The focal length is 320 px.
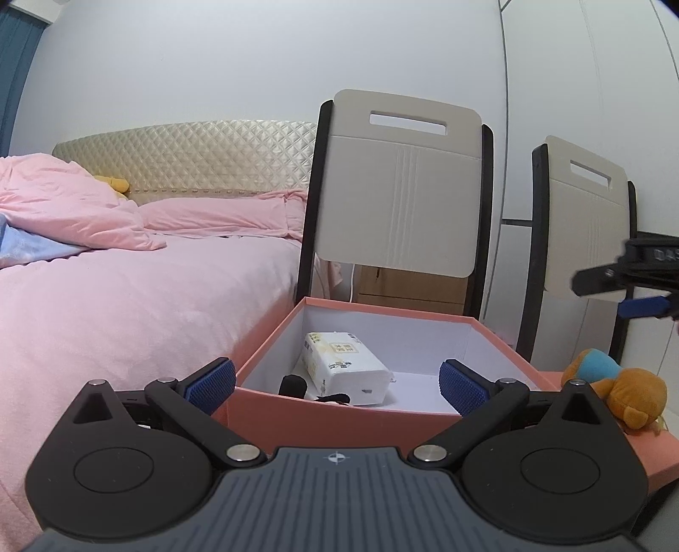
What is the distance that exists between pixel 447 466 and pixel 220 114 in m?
1.609

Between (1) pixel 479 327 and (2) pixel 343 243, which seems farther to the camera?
(2) pixel 343 243

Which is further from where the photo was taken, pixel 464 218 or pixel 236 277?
pixel 464 218

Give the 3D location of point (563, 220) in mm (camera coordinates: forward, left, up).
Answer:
(515, -459, 132)

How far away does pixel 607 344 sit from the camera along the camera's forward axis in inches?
24.07

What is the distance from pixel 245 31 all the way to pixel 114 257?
4.946ft

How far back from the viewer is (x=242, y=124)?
1235 mm

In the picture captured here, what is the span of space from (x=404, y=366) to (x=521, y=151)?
121.5 centimetres

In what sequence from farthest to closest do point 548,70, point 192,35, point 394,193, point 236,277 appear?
point 192,35
point 548,70
point 394,193
point 236,277

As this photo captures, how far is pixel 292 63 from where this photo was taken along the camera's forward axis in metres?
1.250

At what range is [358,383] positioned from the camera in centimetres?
40.2

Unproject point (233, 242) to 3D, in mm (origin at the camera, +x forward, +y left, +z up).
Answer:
(707, 240, 99)

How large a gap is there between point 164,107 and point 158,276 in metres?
1.486

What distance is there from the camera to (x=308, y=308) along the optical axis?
53.7 cm

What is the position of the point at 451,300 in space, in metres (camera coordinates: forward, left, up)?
(1.022, -0.387, -0.051)

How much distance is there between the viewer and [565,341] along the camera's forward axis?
81.0cm

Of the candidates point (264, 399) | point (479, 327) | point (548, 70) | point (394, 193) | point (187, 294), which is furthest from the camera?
point (548, 70)

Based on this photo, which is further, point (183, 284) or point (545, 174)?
point (545, 174)

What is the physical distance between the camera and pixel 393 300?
101.8 cm

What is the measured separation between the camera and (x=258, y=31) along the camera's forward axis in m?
1.218

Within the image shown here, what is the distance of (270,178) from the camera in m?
1.269

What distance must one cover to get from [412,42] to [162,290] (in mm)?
1624

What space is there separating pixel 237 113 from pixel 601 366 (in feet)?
5.220
